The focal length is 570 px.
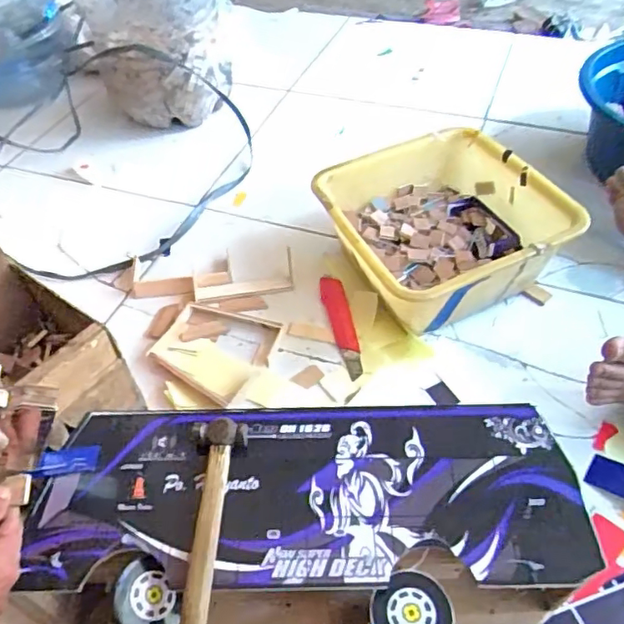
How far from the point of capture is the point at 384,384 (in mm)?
693

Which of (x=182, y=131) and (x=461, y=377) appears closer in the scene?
(x=461, y=377)

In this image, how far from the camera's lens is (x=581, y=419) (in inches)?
25.58

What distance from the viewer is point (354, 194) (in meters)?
0.81

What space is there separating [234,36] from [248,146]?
455 mm

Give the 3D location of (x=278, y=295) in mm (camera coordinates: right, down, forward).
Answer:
(-46, -22, 790)

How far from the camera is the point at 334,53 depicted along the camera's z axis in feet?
4.22

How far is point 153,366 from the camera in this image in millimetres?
720

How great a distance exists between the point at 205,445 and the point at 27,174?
0.76m

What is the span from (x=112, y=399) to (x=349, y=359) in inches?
11.25

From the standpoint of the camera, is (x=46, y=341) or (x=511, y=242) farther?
(x=511, y=242)

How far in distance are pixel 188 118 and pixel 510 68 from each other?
0.62m

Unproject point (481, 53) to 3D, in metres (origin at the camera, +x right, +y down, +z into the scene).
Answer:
(0.343, -0.522, 1.161)

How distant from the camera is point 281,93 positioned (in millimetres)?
1183

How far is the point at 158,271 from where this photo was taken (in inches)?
32.86

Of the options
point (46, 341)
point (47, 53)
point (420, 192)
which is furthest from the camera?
point (47, 53)

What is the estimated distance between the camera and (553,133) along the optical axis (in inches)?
39.59

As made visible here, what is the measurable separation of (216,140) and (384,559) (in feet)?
2.72

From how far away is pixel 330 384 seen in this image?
0.70 m

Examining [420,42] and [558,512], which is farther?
[420,42]

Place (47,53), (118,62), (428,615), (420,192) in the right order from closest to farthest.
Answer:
(428,615)
(420,192)
(118,62)
(47,53)

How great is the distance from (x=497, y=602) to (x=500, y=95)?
87.9 centimetres

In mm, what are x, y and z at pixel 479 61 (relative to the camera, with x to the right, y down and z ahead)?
(334, -500, 1146)
